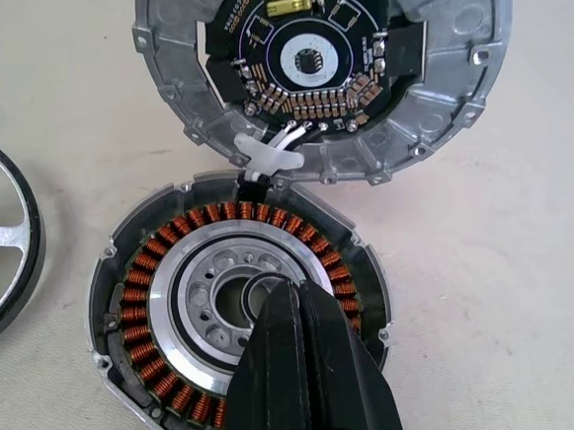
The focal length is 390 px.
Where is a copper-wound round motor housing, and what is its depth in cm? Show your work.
Position in the image: (169, 342)
Opposite edges: (101, 375), (353, 231)
Size in the image = √((353 - 101)² + (375 - 231)²) = 290 px
Actual size ≈ 8.9 cm
Depth = focal length × actual size / size in the image = 390 × 8.9 / 290 = 12.0 cm
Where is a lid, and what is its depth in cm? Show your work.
Position in the image: (374, 83)
Opposite edges: (160, 92), (487, 92)
Size in the image = 487 - 160 = 327 px
Actual size ≈ 8.7 cm
Depth = focal length × actual size / size in the image = 390 × 8.7 / 327 = 10.4 cm
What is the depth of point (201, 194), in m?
0.14
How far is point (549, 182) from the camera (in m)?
0.21
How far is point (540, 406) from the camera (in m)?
0.14
